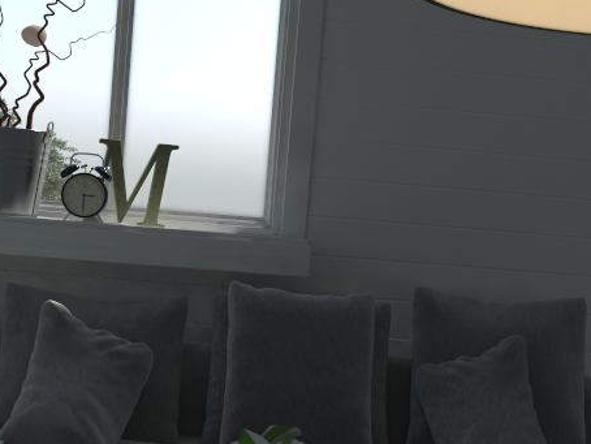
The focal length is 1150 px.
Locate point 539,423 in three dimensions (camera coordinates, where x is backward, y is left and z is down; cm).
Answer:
(-390, -83, 69)

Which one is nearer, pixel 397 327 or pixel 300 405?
pixel 300 405

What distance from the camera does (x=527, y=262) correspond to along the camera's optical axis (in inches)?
176

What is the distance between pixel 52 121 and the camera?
4.16m

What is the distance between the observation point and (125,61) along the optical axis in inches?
173

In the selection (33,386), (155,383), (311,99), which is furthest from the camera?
(311,99)

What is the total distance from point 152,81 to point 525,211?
1514 millimetres

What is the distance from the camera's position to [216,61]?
4440 mm

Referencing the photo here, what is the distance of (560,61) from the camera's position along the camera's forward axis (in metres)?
4.47

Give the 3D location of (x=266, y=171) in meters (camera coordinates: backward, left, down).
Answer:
(-4.46, 0.11, -0.19)

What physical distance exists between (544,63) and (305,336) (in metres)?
1.51

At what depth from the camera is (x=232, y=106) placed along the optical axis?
14.6 ft

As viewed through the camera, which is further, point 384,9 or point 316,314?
point 384,9

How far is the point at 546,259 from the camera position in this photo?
4.48 metres

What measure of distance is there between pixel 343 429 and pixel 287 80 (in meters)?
1.41

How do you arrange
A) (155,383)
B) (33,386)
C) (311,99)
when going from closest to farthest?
(33,386) → (155,383) → (311,99)

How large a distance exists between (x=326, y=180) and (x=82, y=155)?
931mm

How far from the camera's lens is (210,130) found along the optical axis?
14.6 feet

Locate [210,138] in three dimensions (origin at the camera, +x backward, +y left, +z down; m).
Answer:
(-4.44, 0.33, -0.32)

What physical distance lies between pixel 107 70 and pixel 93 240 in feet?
2.38

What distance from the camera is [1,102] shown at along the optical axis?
405 cm

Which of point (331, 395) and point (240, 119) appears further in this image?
point (240, 119)

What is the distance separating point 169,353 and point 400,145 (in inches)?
48.3
